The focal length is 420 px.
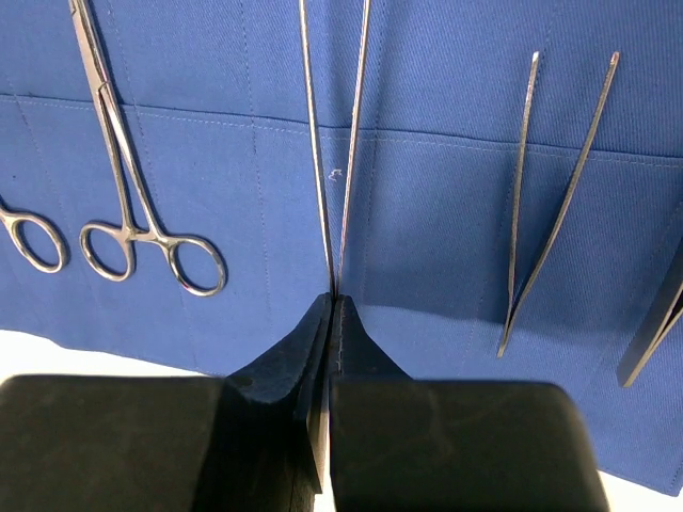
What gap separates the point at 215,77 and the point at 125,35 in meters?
0.030

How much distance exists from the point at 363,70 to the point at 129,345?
0.177m

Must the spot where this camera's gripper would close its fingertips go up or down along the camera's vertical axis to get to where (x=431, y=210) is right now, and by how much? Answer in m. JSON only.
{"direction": "up", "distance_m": 0.032}

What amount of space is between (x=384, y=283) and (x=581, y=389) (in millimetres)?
84

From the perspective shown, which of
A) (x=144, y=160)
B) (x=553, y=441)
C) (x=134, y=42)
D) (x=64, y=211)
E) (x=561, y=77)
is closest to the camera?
(x=553, y=441)

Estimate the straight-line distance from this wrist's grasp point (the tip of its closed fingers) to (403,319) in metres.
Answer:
0.028

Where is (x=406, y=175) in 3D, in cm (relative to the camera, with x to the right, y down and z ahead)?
(1.7, -2.4, 12.7)

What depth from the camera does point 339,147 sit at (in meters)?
0.127

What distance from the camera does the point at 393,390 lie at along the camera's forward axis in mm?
33

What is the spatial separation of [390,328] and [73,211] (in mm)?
136

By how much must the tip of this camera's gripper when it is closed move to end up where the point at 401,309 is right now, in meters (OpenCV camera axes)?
(0.025, 0.002, 0.006)

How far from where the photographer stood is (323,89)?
0.389ft

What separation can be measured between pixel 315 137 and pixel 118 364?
0.581 ft

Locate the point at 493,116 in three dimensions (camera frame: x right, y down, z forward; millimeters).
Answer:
(39, -37, 112)

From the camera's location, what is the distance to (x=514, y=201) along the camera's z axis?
120 millimetres

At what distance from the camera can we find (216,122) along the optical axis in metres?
0.132

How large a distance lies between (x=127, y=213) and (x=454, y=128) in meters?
0.124

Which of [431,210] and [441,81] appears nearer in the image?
[441,81]

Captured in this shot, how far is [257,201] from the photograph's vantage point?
145 mm

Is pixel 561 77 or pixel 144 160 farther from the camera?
pixel 144 160

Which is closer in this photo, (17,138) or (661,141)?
(661,141)

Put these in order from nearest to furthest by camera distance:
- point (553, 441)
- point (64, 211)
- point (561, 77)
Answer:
point (553, 441) → point (561, 77) → point (64, 211)

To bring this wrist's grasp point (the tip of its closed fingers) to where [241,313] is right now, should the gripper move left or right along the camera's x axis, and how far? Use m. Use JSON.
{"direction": "left", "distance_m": 0.040}

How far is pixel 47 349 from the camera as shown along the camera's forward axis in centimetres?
23.3

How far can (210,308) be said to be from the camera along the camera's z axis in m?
0.180

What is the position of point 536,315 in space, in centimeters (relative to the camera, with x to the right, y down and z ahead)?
(6.4, 2.1, 14.2)

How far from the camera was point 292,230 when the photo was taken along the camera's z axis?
14.8 cm
